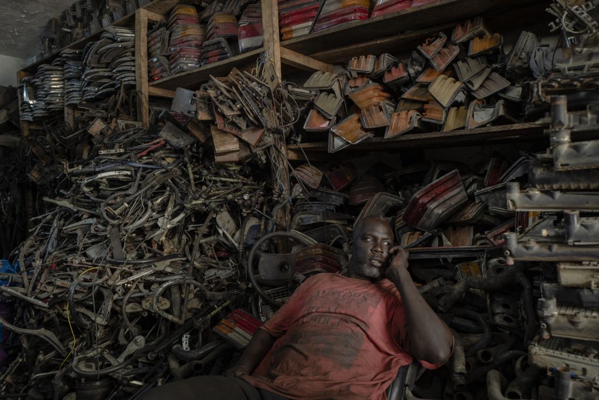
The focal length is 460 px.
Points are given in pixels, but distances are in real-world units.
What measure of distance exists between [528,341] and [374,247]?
938 millimetres

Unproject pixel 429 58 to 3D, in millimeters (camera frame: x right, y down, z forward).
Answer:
(1077, -1172, 3848)

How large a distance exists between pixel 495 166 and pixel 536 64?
0.79 metres

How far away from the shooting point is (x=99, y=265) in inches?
159

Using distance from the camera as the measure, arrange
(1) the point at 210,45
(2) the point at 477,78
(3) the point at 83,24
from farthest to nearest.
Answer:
(3) the point at 83,24
(1) the point at 210,45
(2) the point at 477,78

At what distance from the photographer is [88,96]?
6852 millimetres

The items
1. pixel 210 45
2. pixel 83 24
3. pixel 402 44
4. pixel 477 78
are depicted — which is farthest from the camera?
pixel 83 24

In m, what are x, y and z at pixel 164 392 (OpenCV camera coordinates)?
(-0.63, 0.89, 2.16)

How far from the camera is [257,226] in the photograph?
456 cm

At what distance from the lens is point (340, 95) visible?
4.32 metres

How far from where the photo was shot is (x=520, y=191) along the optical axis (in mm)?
1999

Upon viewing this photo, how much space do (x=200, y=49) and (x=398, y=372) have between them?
185 inches

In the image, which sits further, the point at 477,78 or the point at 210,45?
the point at 210,45

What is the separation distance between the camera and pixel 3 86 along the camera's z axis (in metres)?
9.02

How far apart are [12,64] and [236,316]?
29.5 ft

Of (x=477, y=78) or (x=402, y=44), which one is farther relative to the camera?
(x=402, y=44)

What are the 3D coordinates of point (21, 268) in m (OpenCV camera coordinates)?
(-2.70, 0.67, 4.52)

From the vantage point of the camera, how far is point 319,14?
174 inches

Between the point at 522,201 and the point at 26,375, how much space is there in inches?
169

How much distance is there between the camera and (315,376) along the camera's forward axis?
7.68 feet

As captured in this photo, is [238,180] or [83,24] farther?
[83,24]

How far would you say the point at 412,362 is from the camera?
2.40m

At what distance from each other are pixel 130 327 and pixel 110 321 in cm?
33
